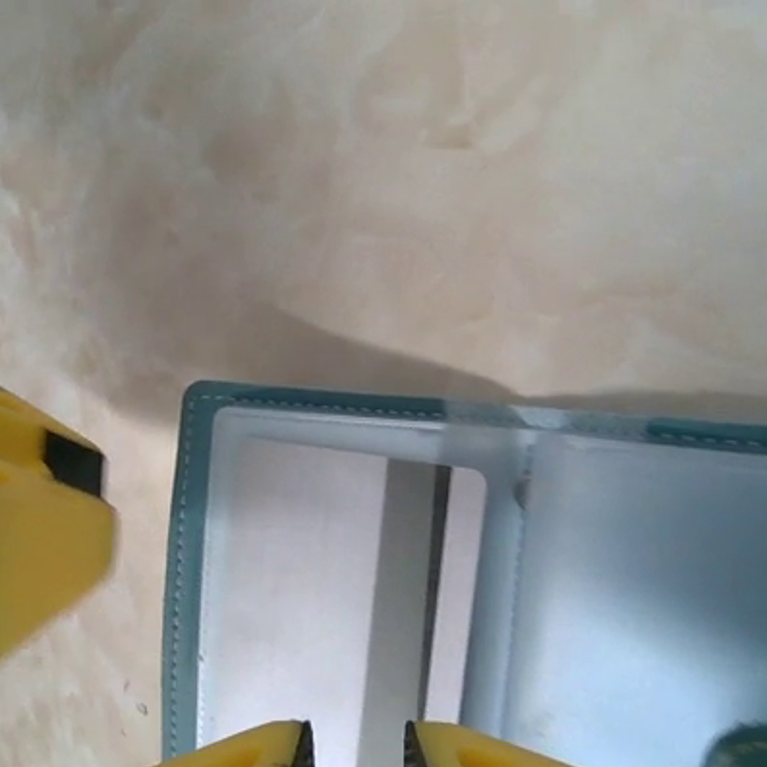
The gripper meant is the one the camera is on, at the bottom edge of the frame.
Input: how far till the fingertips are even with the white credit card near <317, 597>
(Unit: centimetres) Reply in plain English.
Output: The gripper's remaining advance to be level with the white credit card near <317, 597> is 5.8 centimetres.
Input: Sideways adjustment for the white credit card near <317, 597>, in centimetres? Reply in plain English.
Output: Laterally, the white credit card near <317, 597> lies away from the gripper tips by 0.8 centimetres to the left.
